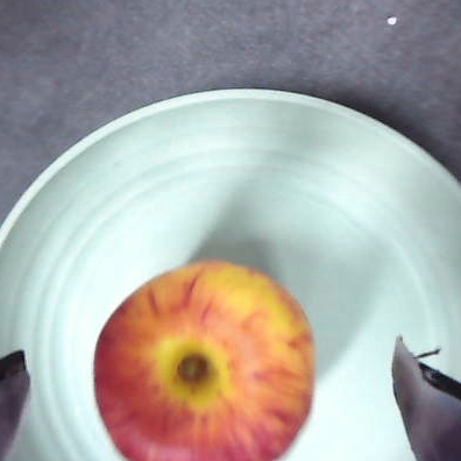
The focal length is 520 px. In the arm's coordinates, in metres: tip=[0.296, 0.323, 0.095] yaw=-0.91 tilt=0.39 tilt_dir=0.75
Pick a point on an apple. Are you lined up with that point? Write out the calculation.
Apple: pixel (203, 364)
Going straight down, the gripper lands at: (217, 358)
Gap right in the image ~ -0.005 m
Gap up in the image ~ -0.003 m
Image right, in the arm's axes = (cos(yaw), sin(yaw)) = (cos(-0.91), sin(-0.91)) = (0.614, -0.790)
Image up, in the arm's axes = (-sin(yaw), cos(yaw)) = (0.790, 0.614)
Move = gap right * image right + gap up * image up = -0.005 * (0.614, -0.790) + (-0.003) * (0.790, 0.614) = (-0.005, 0.002) m
New position = tip + move = (0.296, 0.323) + (-0.005, 0.002) = (0.291, 0.325) m
Length of the move = sqrt((-0.005)**2 + 0.002**2) = 0.005 m
Lined up (within 0.02 m)? 0.005 < 0.02, so yes
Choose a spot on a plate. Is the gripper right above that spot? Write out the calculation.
Plate: pixel (291, 185)
Going straight down, the gripper lands at: (217, 358)
Gap right in the image ~ 0.026 m
Gap up in the image ~ 0.058 m
Image right, in the arm's axes = (cos(yaw), sin(yaw)) = (cos(-0.91), sin(-0.91)) = (0.614, -0.790)
Image up, in the arm's axes = (-sin(yaw), cos(yaw)) = (0.790, 0.614)
Move = gap right * image right + gap up * image up = 0.026 * (0.614, -0.790) + 0.058 * (0.790, 0.614) = (0.062, 0.015) m
New position = tip + move = (0.296, 0.323) + (0.062, 0.015) = (0.358, 0.338) m
Length of the move = sqrt(0.062**2 + 0.015**2) = 0.064 m
Lined up (within 0.02 m)? 0.064 >= 0.02, so no
